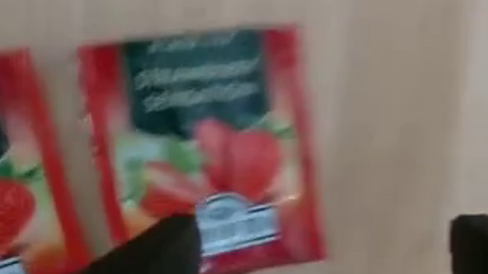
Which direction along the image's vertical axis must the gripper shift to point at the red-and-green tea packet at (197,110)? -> up
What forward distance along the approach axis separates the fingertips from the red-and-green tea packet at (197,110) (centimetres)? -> 3.9 cm
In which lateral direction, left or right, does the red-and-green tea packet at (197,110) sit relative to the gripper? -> left
